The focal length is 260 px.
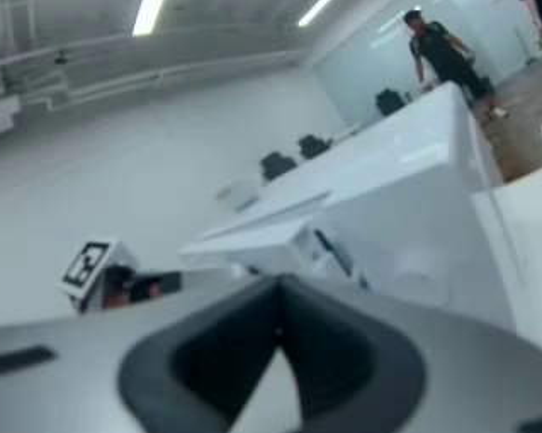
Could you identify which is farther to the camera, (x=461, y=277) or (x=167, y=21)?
(x=167, y=21)

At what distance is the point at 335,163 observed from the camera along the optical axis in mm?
312

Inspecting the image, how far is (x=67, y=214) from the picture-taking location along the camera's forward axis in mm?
2525

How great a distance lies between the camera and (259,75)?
15.095ft

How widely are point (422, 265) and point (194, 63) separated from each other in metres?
3.887

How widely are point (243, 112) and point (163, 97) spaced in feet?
4.579

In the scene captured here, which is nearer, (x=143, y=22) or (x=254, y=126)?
(x=143, y=22)

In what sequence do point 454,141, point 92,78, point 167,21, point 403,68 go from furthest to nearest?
point 403,68, point 167,21, point 92,78, point 454,141

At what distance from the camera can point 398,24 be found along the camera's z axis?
12.096ft

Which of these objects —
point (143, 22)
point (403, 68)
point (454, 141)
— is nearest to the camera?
point (454, 141)

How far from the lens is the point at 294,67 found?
17.349ft

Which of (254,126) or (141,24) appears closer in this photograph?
(141,24)

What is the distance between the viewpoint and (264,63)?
4694 millimetres

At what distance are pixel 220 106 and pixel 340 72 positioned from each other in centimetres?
304.9

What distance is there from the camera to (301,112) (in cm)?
498.8

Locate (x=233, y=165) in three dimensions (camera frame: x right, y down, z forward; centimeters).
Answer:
(-58.1, -77.2, 385.9)

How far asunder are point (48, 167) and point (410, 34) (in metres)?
6.221

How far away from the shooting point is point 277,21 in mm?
4575

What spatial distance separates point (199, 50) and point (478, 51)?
498.3cm

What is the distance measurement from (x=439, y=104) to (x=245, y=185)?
1.017 ft

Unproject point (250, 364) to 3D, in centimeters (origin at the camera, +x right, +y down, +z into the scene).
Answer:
(-0.8, 5.9, 10.0)

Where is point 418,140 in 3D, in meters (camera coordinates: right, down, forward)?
(0.118, -0.056, 0.179)

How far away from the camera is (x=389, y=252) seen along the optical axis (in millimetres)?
173
